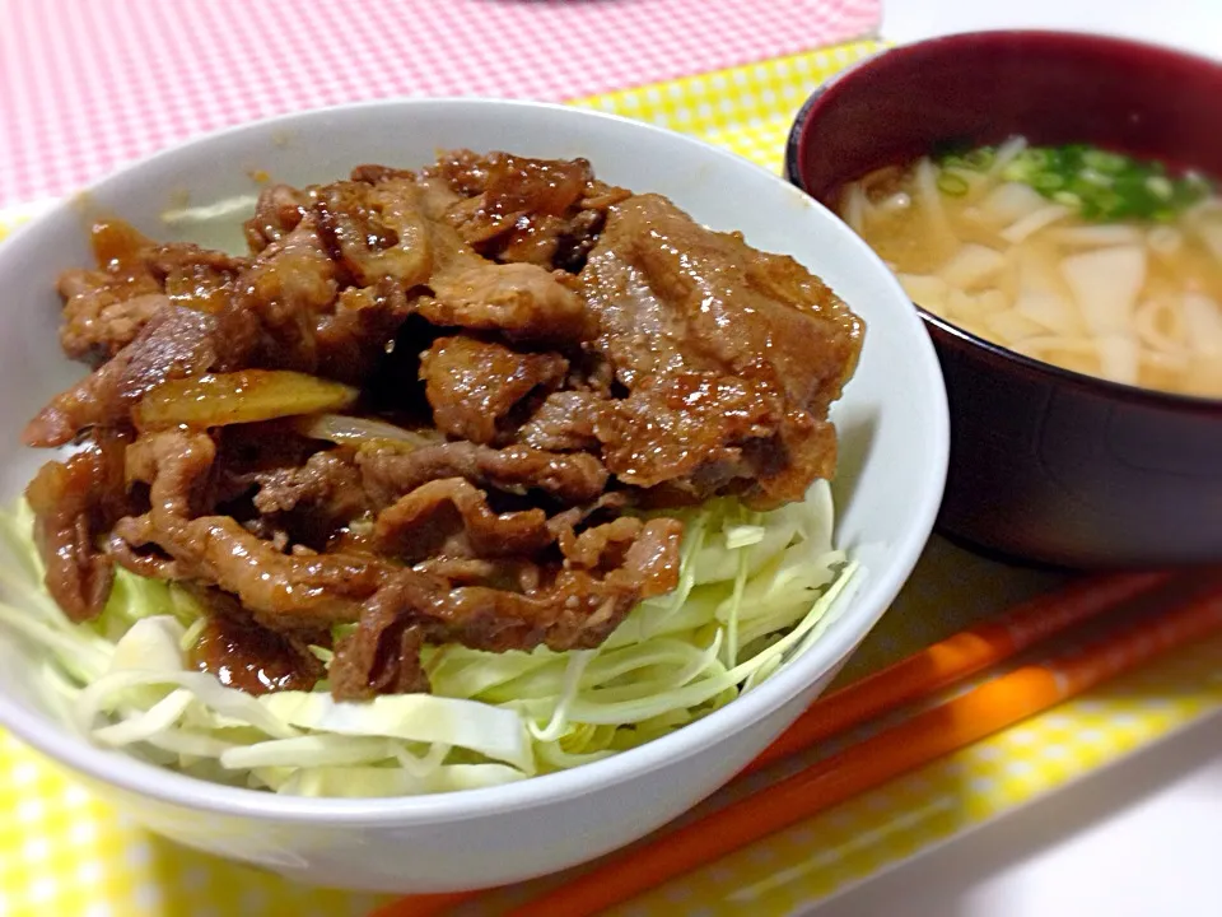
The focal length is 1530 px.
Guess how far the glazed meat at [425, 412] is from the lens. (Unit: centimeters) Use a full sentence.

The range from the camera to the glazed meat at [425, 412] is 23.8 centimeters.

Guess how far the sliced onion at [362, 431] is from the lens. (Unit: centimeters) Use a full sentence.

The range from the camera to the sliced onion at [362, 431] is 22.9 centimeters.

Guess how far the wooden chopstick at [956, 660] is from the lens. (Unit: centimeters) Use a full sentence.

The range from the camera to the wooden chopstick at [956, 660] is 25.2 centimeters.

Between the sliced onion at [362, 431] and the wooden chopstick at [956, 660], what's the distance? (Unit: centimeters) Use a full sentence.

The segment joining the sliced onion at [362, 431] and the wooden chopstick at [956, 660] has a length of 10.4 centimeters.

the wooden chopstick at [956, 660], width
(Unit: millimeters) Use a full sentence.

To fit around the wooden chopstick at [956, 660], the fingers should spread 7 millimeters.

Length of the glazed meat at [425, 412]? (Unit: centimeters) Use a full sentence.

The estimate for the length of the glazed meat at [425, 412] is 12.4 centimeters.

